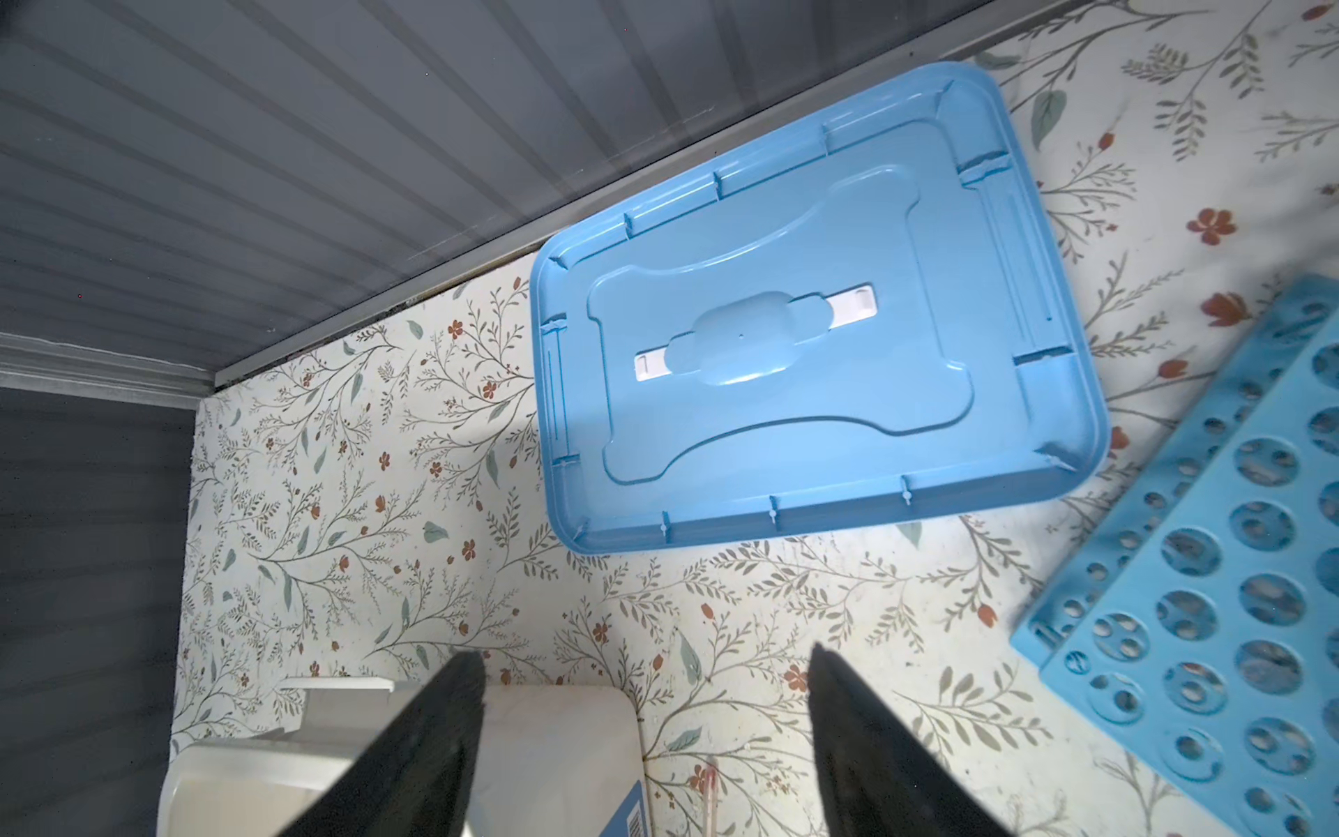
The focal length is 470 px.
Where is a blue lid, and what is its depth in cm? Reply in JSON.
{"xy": [811, 347], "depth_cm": 29.9}
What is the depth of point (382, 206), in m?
0.42
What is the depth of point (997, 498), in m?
0.25
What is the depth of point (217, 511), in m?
0.60
